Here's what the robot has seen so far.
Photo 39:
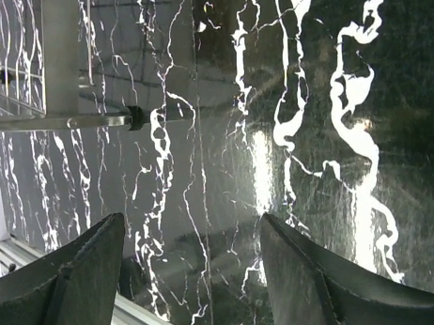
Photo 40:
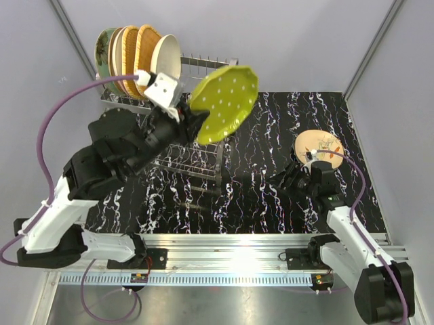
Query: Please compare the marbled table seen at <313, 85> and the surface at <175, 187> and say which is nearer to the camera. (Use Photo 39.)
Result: marbled table seen at <313, 85>
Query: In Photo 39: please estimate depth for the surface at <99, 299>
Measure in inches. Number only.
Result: 4.2
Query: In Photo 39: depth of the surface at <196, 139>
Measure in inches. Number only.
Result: 11.3
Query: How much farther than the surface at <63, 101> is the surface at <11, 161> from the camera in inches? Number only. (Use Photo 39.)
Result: 12.8
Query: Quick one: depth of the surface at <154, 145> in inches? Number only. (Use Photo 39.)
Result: 12.8
